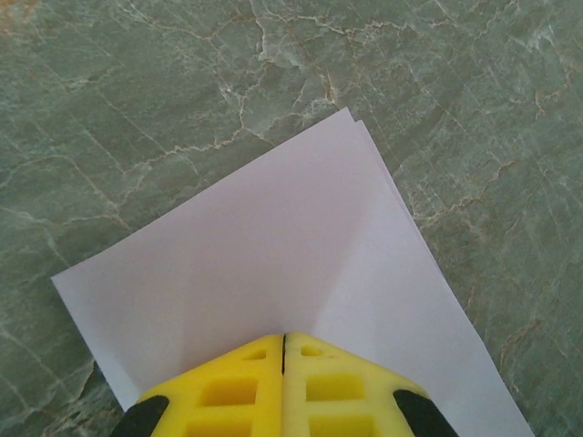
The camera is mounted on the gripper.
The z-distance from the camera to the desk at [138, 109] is 0.089 m.
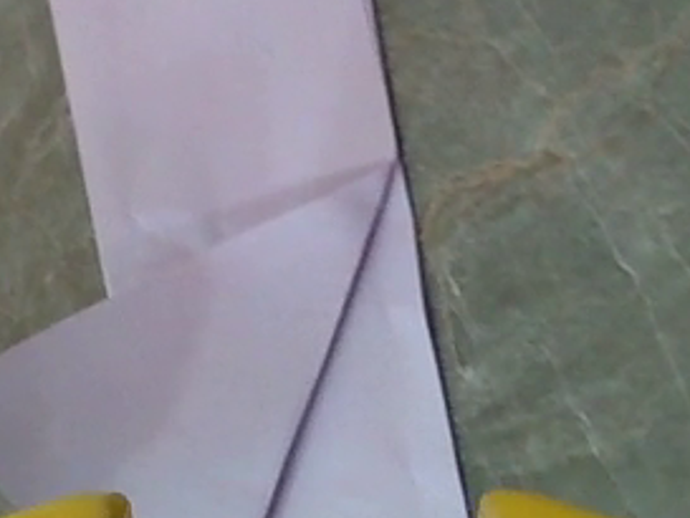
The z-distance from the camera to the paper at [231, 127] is 0.202 m.
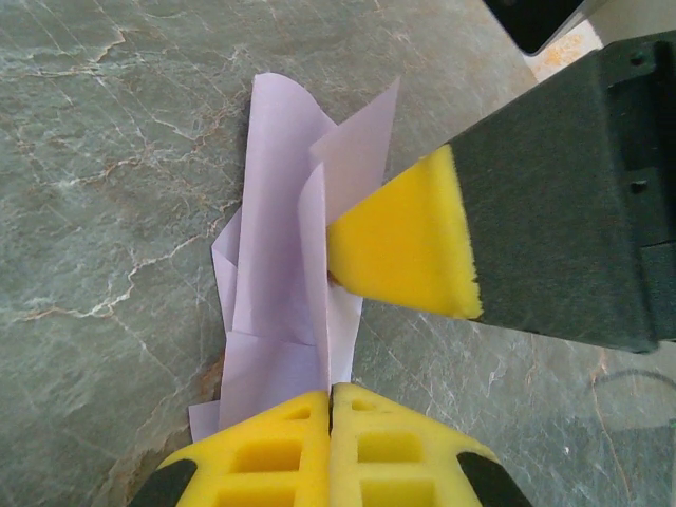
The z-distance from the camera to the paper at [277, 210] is 0.133 m.
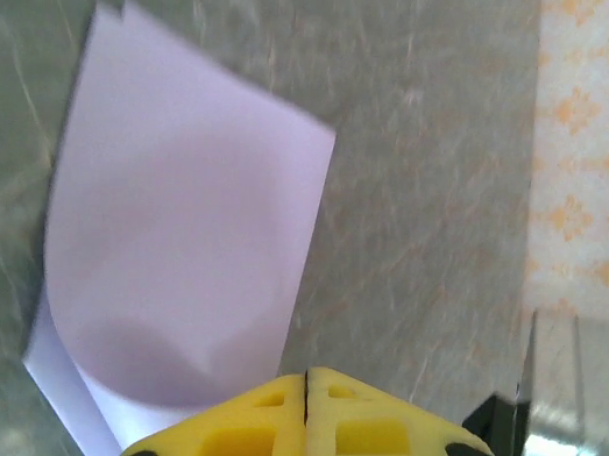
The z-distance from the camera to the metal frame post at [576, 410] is 0.091 m.
